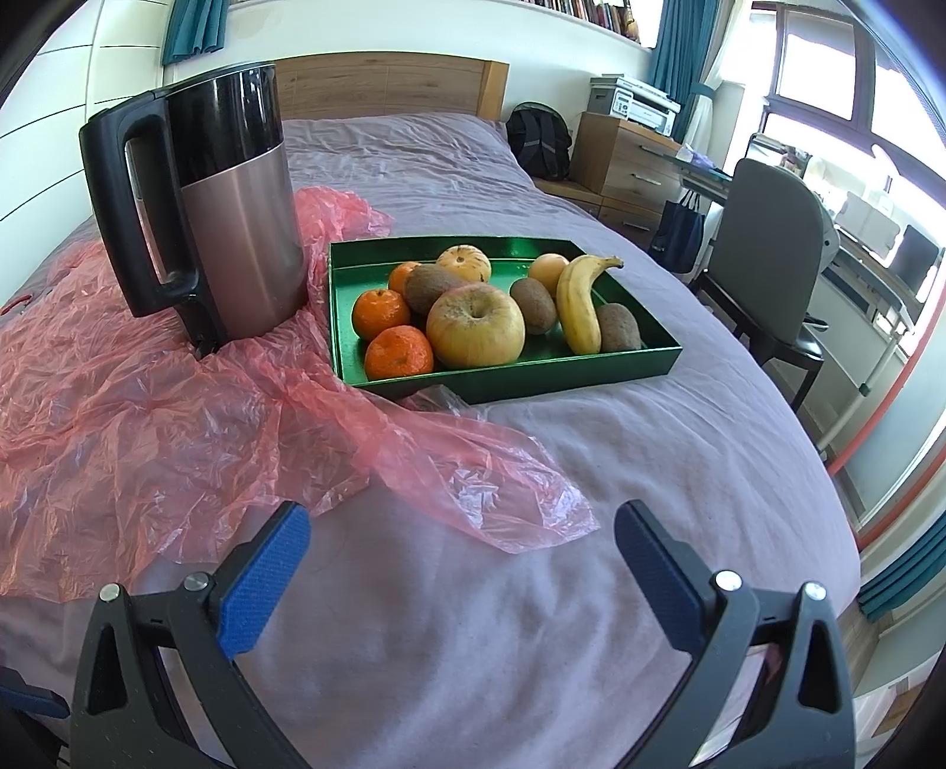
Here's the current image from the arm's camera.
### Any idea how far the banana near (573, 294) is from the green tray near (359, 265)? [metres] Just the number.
0.222

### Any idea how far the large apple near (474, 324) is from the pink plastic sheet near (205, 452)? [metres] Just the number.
0.182

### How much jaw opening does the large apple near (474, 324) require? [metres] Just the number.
0.065

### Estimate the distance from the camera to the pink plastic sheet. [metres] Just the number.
0.169

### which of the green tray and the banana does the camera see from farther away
green tray

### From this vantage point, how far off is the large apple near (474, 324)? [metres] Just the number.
0.226

